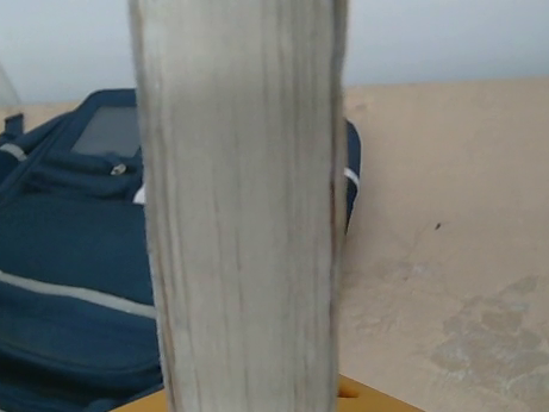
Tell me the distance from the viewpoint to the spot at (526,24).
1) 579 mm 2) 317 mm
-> 1)
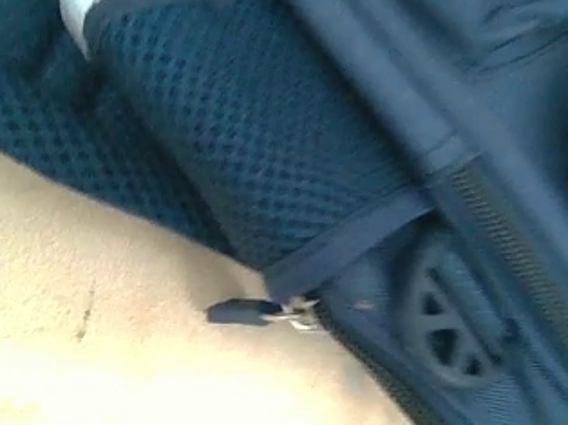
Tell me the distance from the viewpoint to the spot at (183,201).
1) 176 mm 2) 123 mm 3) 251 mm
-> 1)
